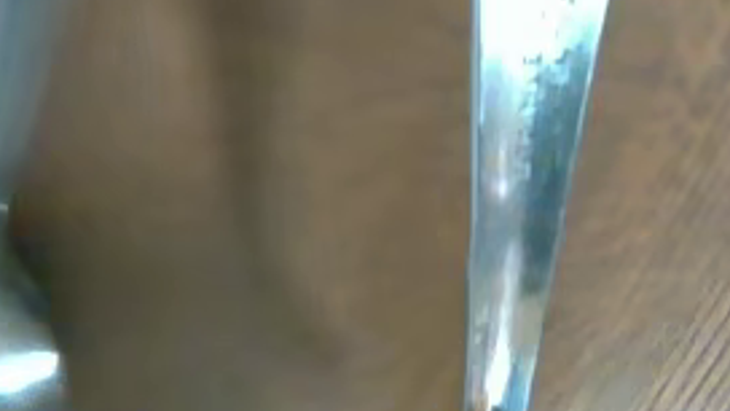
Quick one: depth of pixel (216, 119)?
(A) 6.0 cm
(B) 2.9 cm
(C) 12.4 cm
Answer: C
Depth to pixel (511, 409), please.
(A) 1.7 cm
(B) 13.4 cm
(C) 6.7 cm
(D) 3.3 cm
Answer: B
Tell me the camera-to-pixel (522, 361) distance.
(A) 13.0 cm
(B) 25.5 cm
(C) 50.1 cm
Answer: A
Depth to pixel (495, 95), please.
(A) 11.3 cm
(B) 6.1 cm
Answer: A
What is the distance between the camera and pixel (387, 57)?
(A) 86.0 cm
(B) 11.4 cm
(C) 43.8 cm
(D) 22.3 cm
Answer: B
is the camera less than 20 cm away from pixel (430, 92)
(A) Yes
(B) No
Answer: A
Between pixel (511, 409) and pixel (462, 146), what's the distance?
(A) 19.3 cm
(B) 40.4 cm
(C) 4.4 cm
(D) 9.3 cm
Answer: C
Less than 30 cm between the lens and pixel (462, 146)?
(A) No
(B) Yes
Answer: B
